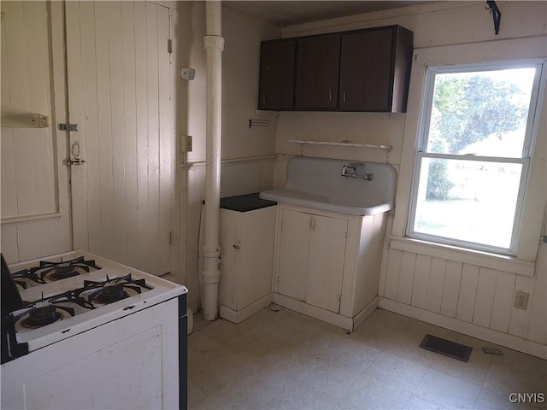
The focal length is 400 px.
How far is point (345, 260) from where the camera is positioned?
282cm

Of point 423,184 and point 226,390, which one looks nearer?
point 226,390

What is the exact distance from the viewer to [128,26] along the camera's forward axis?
229 cm

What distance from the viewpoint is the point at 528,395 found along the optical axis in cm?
220

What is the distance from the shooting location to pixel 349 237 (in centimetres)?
278

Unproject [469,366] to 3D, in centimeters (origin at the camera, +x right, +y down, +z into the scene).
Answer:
(122, 100, 246)

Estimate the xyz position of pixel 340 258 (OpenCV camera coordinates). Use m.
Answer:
(0.48, 0.38, 2.84)

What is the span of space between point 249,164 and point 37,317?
7.66 feet

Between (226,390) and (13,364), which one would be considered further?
(226,390)

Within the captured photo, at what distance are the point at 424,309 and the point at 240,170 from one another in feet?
5.95

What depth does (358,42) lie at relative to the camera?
2.78 meters

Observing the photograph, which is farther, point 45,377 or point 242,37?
point 242,37

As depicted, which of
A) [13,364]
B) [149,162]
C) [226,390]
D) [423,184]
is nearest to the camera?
[13,364]

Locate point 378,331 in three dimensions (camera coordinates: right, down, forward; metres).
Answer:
(0.75, 0.91, 2.84)

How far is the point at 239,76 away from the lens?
3139 millimetres

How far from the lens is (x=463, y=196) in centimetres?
283

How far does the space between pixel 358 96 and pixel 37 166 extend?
2076mm

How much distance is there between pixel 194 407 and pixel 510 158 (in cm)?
243

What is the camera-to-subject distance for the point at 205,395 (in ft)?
6.88

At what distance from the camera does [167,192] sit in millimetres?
2674

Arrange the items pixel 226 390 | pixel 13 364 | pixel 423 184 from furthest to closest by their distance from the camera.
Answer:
pixel 423 184, pixel 226 390, pixel 13 364

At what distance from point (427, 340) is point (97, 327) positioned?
2.29 metres

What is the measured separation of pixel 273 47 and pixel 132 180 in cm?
161
